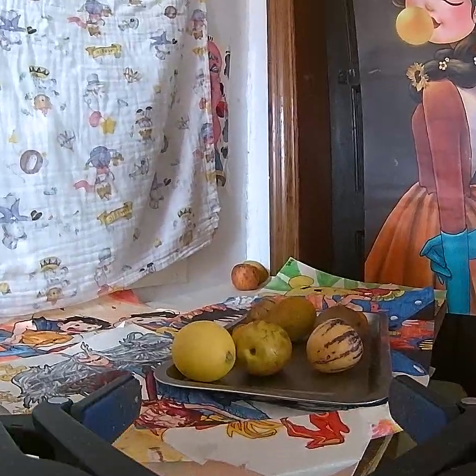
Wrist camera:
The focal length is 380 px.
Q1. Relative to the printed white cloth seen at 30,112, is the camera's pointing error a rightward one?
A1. yes

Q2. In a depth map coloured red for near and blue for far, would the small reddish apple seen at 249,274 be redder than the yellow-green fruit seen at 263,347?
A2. no

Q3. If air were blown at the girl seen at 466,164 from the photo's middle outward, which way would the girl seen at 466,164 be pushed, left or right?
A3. right

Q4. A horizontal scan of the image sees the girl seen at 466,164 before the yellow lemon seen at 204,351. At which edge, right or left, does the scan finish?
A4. left

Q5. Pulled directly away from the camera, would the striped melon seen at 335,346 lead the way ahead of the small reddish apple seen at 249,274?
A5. no

